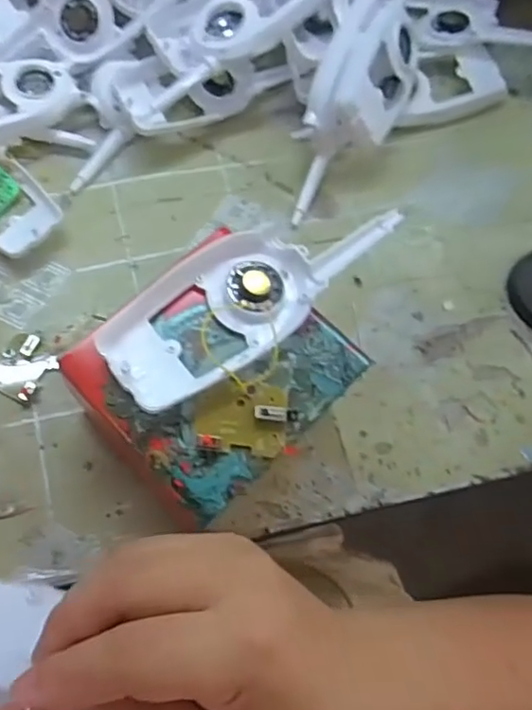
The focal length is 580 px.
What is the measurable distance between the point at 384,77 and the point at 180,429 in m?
0.33

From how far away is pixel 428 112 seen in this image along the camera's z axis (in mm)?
462

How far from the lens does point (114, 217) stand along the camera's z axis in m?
0.41

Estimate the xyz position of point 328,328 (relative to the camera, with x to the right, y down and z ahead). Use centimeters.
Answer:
(2.8, -1.4, 30.4)

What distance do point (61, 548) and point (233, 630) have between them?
196 mm

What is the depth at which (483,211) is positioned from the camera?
453 millimetres

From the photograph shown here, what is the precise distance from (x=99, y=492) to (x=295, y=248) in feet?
0.61

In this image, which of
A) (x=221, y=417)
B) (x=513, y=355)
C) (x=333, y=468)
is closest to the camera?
(x=221, y=417)

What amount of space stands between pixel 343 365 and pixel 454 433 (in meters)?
0.13

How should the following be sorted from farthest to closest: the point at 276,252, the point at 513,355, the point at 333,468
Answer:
the point at 513,355 → the point at 333,468 → the point at 276,252

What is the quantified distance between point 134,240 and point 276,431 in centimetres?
20.0

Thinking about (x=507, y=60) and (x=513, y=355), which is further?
(x=507, y=60)

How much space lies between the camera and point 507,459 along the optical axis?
0.39 metres

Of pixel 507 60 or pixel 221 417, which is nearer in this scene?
pixel 221 417

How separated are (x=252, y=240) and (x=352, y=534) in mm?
785

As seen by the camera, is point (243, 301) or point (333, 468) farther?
point (333, 468)

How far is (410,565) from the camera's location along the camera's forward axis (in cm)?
98.7

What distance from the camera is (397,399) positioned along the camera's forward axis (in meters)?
0.39

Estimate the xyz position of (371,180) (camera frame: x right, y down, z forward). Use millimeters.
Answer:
(72, -129, 447)

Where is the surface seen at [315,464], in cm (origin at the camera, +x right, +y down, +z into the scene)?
(2.7, 6.7, 37.3)

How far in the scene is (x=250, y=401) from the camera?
11.03 inches

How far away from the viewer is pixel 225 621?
0.17 m

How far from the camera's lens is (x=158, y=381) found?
27.4 centimetres
